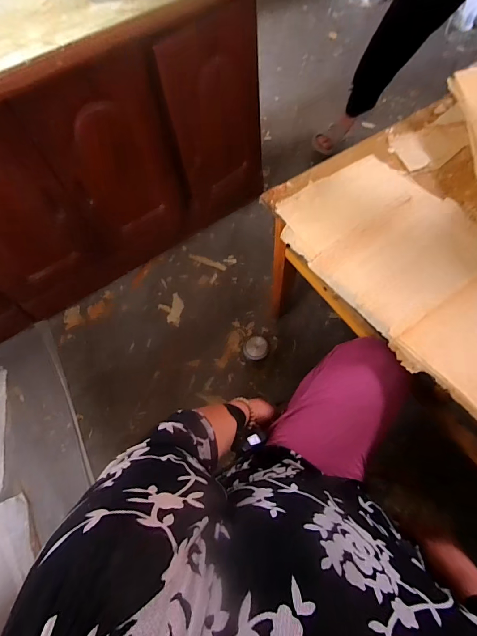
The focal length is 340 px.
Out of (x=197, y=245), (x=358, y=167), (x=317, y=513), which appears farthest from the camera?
(x=197, y=245)

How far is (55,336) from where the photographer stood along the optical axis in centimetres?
114.2

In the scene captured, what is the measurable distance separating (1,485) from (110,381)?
38.0 centimetres

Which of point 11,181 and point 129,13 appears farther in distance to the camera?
point 11,181

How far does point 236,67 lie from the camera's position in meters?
0.922

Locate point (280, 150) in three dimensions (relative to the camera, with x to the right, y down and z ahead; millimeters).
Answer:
(193, -774, 1567)

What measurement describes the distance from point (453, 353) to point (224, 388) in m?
0.641

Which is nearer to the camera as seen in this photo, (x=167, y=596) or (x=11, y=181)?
(x=167, y=596)

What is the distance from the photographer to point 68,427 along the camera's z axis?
100.4cm

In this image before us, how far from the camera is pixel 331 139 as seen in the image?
139.1 centimetres

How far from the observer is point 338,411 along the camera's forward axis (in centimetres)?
54.9

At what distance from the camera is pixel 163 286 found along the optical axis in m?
1.206

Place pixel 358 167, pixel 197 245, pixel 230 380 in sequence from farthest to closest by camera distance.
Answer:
pixel 197 245
pixel 230 380
pixel 358 167

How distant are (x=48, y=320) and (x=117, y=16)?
34.71 inches

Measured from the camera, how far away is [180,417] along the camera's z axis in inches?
18.83

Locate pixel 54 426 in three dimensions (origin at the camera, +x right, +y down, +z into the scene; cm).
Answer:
(-54.7, 32.1, 100.8)

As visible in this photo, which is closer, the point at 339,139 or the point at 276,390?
the point at 276,390

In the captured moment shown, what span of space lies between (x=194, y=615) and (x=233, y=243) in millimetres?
1244

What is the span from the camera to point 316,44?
1907 mm

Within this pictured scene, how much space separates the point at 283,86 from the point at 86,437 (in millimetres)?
1805

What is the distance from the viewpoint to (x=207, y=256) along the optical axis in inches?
52.06

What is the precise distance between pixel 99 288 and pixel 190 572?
45.68 inches

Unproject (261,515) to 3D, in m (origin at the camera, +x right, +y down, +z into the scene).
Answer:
(0.018, 0.159, 0.274)
